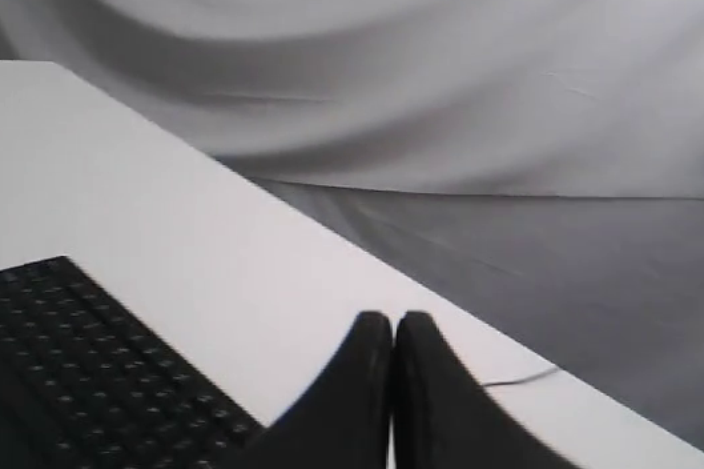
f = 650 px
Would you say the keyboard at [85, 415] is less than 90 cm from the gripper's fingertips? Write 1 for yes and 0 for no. 1
